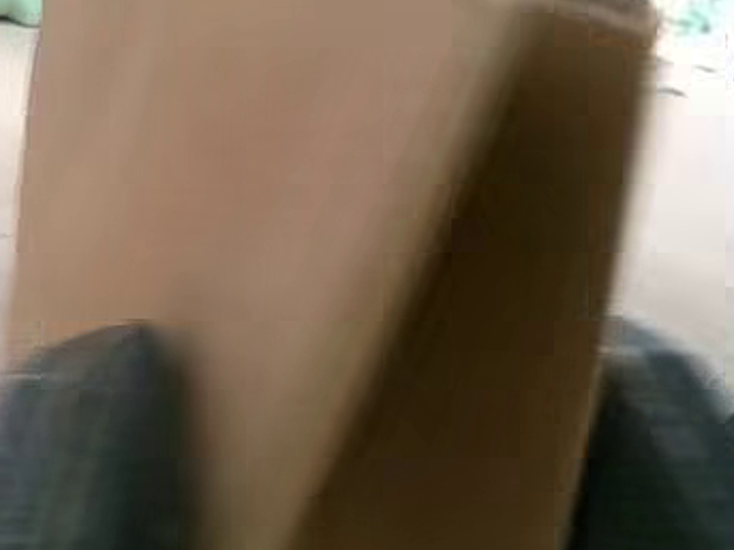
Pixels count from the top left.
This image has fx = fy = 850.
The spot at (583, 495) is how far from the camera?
0.07 m
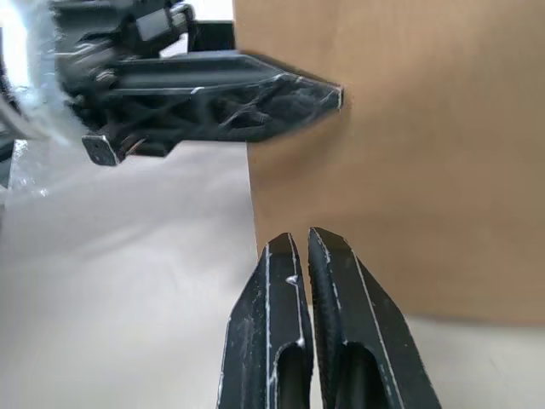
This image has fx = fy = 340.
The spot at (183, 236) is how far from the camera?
0.20 m
